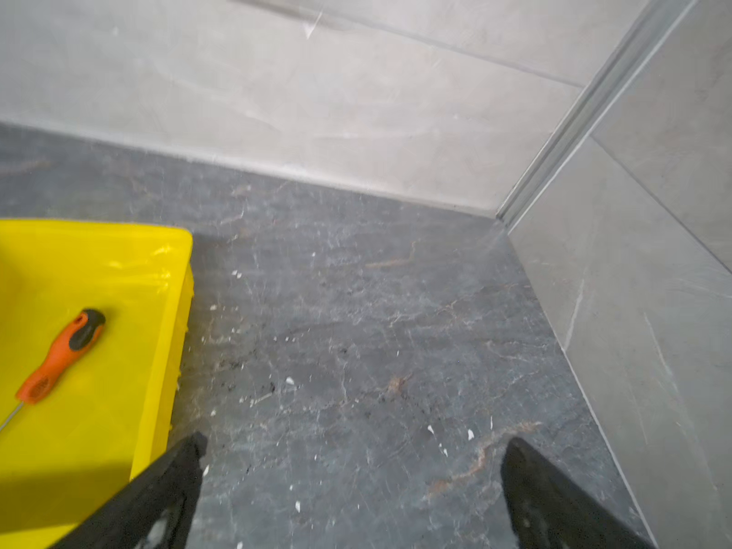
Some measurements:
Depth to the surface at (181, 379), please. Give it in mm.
298 mm

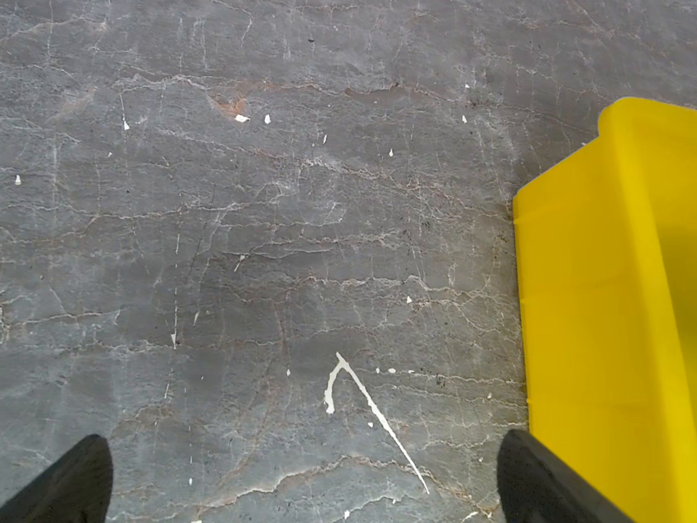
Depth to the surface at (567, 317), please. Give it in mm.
193 mm

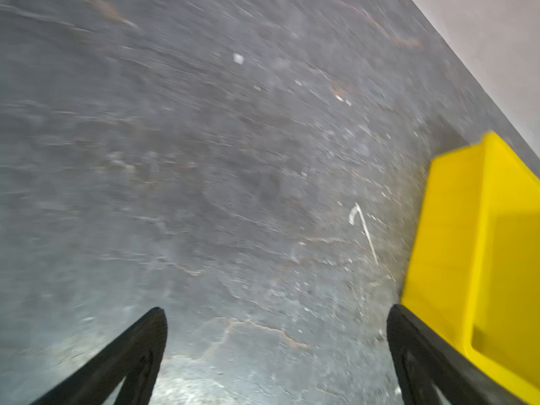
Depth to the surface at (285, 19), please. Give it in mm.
259 mm

